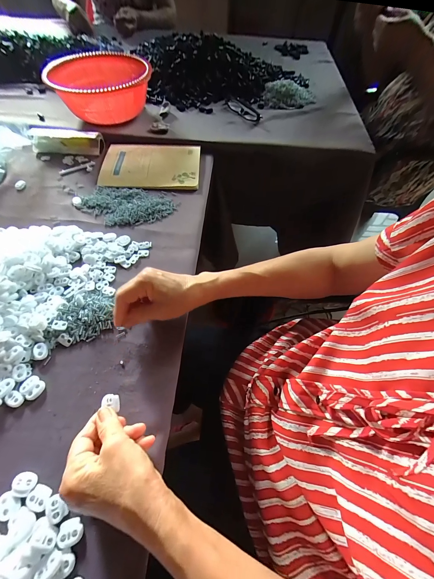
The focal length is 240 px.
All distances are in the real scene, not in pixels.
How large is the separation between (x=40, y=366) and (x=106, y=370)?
86mm

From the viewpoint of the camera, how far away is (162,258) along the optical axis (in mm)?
410

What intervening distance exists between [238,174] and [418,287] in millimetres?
526

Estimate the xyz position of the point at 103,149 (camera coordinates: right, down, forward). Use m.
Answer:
(-0.269, -0.331, 0.564)

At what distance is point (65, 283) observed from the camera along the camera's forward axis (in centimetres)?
36.7

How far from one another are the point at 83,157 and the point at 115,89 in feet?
0.510

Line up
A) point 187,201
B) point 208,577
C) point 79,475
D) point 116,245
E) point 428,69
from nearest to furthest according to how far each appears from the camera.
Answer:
1. point 208,577
2. point 79,475
3. point 116,245
4. point 187,201
5. point 428,69

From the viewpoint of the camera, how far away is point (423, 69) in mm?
616

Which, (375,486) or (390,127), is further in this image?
(390,127)

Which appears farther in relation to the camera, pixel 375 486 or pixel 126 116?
pixel 126 116

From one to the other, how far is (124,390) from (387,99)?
1.032m

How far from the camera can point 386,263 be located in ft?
0.910

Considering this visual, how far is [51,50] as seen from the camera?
0.696 meters

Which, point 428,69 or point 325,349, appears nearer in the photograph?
point 325,349

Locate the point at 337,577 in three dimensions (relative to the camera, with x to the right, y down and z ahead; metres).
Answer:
(0.117, 0.279, 0.230)

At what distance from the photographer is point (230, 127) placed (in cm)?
61.3

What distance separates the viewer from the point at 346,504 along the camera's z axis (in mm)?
202

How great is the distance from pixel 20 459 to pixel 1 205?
1.490 ft

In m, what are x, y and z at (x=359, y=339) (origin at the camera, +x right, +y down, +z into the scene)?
(0.159, 0.056, 0.265)

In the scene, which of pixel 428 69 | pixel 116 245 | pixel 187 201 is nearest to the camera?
pixel 116 245

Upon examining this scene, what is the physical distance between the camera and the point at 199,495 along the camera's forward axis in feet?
1.271

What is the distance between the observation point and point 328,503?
222 mm

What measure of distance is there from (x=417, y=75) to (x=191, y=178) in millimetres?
684
